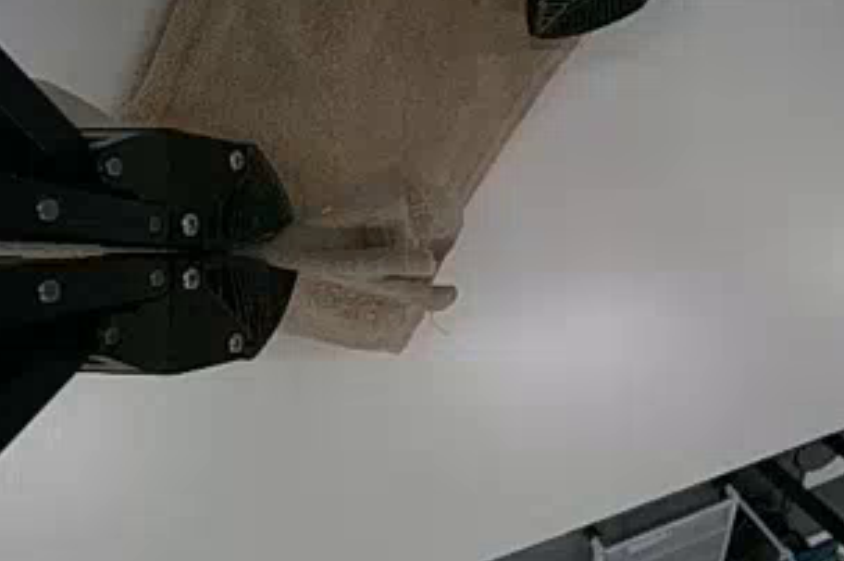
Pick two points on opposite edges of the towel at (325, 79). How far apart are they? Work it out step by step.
Physical size ≈ 17.0 cm
Opposite edges: (169, 3), (491, 161)
Apparent size = √((491 - 169)² + (161 - 3)²) = 359 px
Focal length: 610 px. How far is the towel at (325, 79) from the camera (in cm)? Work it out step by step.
Depth = focal length × physical size / apparent size = 610 × 17.0 / 359 = 28.9 cm
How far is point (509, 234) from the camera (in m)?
0.377
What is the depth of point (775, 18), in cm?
39.5
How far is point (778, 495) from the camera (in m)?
2.323
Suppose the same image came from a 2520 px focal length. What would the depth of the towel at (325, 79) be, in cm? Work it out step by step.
Depth = focal length × physical size / apparent size = 2520 × 17.0 / 359 = 119.3 cm
